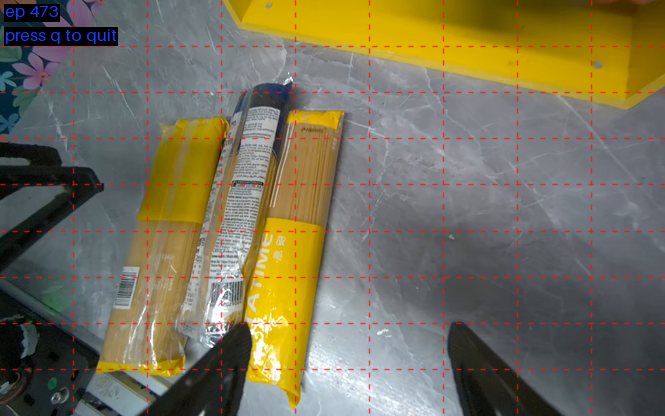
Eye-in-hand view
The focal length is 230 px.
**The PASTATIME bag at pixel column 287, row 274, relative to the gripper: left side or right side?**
left

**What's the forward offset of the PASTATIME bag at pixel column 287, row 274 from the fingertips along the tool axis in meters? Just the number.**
0.108

